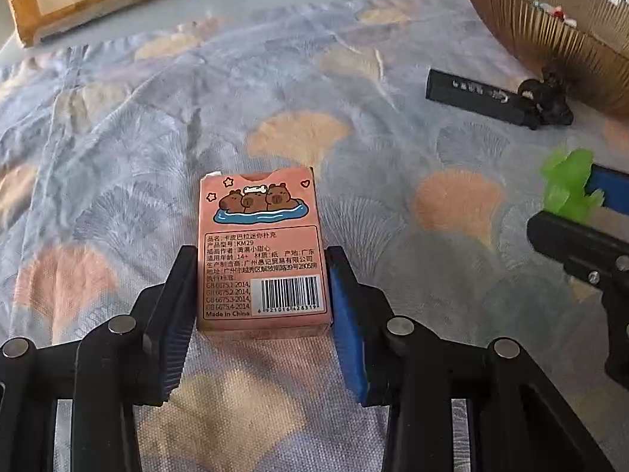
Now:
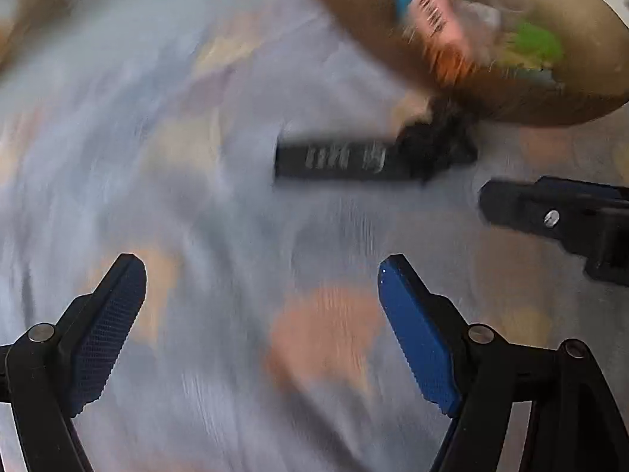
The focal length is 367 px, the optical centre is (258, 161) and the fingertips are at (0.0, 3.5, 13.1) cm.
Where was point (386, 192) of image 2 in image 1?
[505, 125]
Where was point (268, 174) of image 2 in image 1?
[421, 91]
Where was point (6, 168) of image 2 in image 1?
[181, 48]
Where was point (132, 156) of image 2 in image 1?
[309, 59]
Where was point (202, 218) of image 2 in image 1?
[368, 104]
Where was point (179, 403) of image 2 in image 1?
[334, 218]
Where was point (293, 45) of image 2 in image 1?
[438, 25]
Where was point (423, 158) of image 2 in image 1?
[534, 108]
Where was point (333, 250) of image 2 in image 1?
[468, 146]
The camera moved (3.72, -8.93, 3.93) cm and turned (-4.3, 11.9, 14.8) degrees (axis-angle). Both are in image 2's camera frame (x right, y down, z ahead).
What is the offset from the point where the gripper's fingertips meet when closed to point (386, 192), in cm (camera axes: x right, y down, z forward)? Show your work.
Same point in image 1: (505, 125)
Lens distortion: too large to triangulate
Depth ≈ 18.1 cm
Right of the camera ≈ 6.6 cm
Down from the camera ≈ 1.6 cm
From the fingertips = (right, down, depth) − fingertips = (6.6, 1.6, 18.1) − (0.0, 3.5, 13.1) = (6.6, -1.9, 5.0) cm
Between the fingers? no
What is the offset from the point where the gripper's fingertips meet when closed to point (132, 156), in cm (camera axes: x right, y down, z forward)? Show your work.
Same point in image 1: (309, 59)
Lens distortion: small
Corrected for the turn = (309, 59) rotated by (4.3, -11.9, -14.8) degrees = (201, 29)
Shift in y = 29 − 156 = -127 px
Pixels from centre = 29 − 161 = -132 px
Depth = (focal length × move down − pixels from centre × move ahead) ÷ shift = (367 × (-8.93) − (-132) × 3.93) ÷ (-127) = (-3277.31 − (-518.76)) ÷ (-127) = -2758.55 ÷ (-127) = 21.7 cm
Right of the camera ≈ -7.8 cm
Down from the camera ≈ -0.3 cm
From the fingertips = (right, down, depth) − fingertips = (-7.8, -0.3, 21.7) − (0.0, 3.5, 13.1) = (-7.8, -3.8, 8.6) cm
Between the fingers? no
